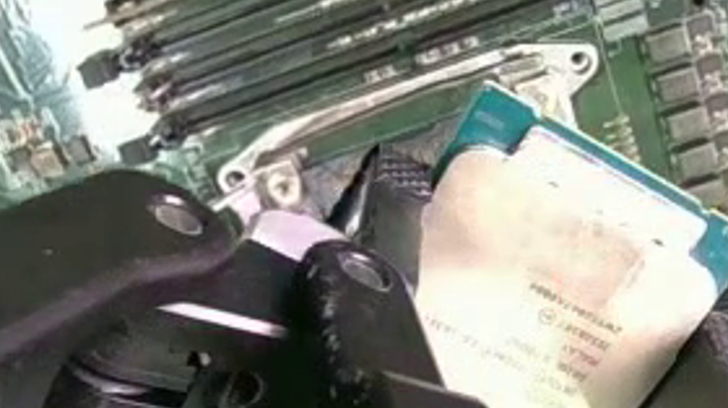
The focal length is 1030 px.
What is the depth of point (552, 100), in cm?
26.0
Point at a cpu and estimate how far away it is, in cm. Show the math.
Location: (557, 313)
Edges: (421, 218), (667, 368)
Apparent size = sqrt((667 - 421)**2 + (368 - 218)**2) = 288 px
Real size ~ 4.3 cm
Distance = focal length * real size / apparent size = 1030 * 4.3 / 288 = 15.4 cm
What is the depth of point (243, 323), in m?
0.106
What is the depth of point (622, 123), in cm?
26.9
